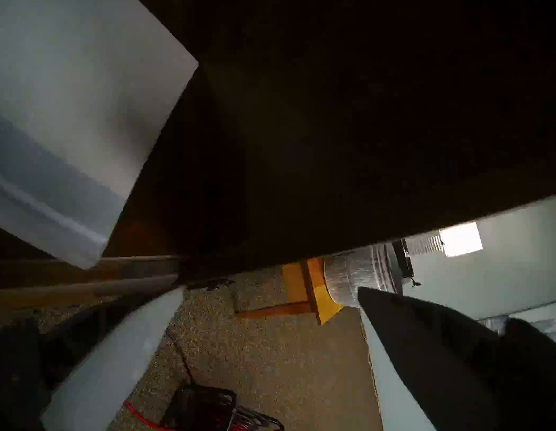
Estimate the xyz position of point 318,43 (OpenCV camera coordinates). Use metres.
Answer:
(0.026, -0.108, 0.154)

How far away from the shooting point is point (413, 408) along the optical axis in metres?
2.288

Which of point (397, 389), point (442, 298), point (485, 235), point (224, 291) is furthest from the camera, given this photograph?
point (397, 389)

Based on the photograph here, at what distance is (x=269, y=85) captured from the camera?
0.170 metres

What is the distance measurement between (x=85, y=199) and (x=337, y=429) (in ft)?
7.553

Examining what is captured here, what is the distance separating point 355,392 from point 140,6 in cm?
270.9

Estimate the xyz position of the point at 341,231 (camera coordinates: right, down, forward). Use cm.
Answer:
(3.2, 0.8, 12.8)

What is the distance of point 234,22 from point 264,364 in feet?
4.744

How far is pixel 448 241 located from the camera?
2019mm

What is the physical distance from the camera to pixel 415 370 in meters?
0.073

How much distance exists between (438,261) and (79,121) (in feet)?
8.725

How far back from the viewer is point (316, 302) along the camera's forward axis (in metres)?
0.990

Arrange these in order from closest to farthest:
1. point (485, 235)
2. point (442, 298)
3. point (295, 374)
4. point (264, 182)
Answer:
point (264, 182) < point (295, 374) < point (485, 235) < point (442, 298)

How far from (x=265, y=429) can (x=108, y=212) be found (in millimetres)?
1450

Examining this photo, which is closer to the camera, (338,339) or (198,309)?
(198,309)

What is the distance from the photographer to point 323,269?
1.093 metres

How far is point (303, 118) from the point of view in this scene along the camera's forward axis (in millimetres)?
152

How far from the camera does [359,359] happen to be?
2358 mm

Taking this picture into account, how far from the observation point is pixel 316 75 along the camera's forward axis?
15.1cm

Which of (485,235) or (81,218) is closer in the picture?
(81,218)

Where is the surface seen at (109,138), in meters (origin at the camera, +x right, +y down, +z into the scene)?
(-0.093, -0.043, 0.132)

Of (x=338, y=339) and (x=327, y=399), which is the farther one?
(x=338, y=339)

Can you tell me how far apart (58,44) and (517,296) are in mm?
2858
